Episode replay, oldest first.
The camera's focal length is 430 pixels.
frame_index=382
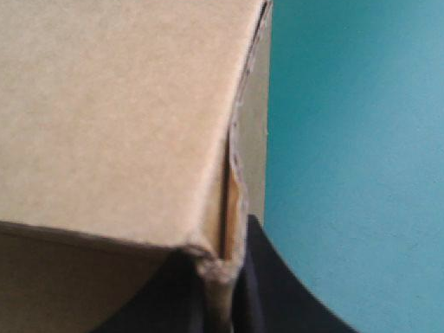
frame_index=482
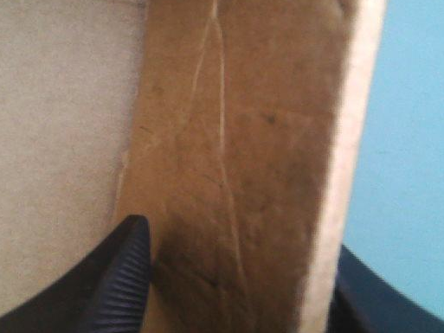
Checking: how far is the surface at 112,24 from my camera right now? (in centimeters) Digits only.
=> 16.1
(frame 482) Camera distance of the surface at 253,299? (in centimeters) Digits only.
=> 8.8
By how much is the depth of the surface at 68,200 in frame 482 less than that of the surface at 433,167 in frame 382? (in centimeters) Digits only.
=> 12.1
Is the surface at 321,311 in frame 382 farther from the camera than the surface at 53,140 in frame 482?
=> Nope
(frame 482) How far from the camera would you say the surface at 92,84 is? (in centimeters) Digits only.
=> 16.4
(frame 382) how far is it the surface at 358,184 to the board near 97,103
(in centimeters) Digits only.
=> 22.6
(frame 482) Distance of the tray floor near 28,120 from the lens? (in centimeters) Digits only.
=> 16.4
